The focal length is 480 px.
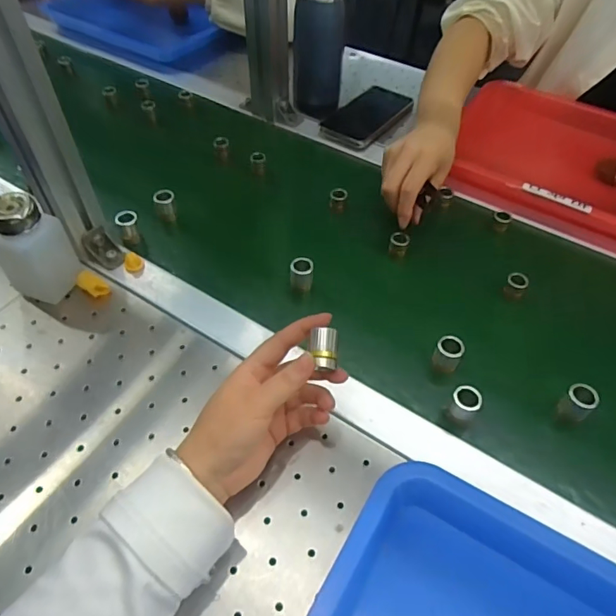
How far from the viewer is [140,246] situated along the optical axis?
0.537m

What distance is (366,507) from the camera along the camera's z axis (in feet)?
1.098

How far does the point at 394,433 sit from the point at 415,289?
202 mm

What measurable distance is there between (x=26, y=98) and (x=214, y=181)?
277 millimetres

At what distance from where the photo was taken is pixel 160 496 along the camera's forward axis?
295 millimetres

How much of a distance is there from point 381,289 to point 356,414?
0.191 m

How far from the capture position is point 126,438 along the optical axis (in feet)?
1.289

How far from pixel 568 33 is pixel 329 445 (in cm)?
66.7

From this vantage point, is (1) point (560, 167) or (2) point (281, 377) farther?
(1) point (560, 167)

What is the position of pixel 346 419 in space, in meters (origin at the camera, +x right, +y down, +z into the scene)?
(0.032, 0.094, 0.404)

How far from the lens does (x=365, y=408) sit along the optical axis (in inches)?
16.19

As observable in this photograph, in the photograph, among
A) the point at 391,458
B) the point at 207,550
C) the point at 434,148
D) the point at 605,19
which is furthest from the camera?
the point at 605,19

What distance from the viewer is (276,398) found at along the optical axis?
340 mm

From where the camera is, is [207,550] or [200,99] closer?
[207,550]

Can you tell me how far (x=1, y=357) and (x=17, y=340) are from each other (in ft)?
0.065

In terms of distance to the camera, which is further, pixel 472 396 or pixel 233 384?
pixel 472 396

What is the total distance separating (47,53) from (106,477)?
2.452 feet

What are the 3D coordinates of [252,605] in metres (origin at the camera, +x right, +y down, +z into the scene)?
(-0.037, 0.199, 0.322)

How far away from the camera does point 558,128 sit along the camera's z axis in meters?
0.646

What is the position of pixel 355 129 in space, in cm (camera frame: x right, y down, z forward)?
(6.8, -25.8, 69.7)

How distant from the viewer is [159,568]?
28.2 centimetres

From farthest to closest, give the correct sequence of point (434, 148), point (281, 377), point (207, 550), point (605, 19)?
point (605, 19) → point (434, 148) → point (281, 377) → point (207, 550)

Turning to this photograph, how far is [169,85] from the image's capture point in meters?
0.715
